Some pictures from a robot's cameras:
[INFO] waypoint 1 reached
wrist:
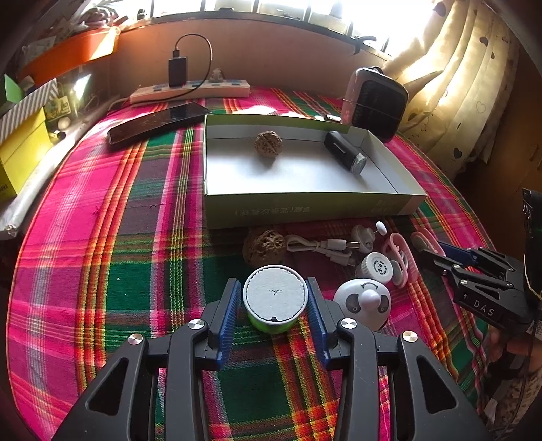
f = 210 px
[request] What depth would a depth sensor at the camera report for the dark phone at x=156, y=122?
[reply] About 23.7 cm from the camera.
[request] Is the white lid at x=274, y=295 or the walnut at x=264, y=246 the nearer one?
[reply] the white lid
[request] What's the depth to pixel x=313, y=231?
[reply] It's roughly 17.4 cm from the lens.
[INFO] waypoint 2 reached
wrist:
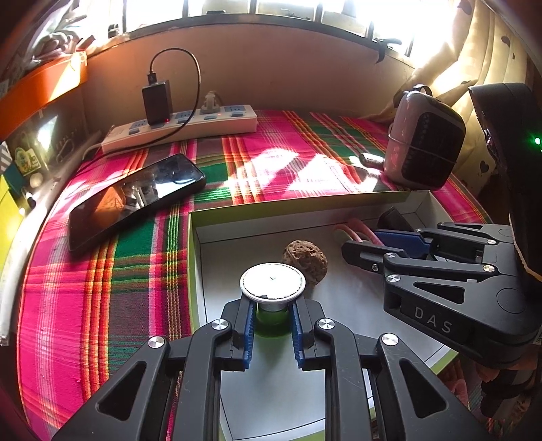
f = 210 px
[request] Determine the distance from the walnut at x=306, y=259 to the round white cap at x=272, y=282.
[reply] ~3.1 cm
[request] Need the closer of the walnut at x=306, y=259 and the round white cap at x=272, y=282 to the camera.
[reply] Should be the round white cap.
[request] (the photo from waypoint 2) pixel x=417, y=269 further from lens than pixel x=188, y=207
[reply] No.
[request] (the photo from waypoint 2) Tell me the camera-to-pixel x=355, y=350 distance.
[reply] Roughly 6.2 cm from the viewpoint.
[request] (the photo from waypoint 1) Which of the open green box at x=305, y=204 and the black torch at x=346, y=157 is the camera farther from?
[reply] It's the black torch.
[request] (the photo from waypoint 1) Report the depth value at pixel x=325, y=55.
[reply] Estimated at 42.1 cm.
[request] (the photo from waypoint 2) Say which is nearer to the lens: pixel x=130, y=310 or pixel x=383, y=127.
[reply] Looks like pixel x=130, y=310.
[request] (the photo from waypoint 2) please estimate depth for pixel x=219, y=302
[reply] 12.8 cm or so.
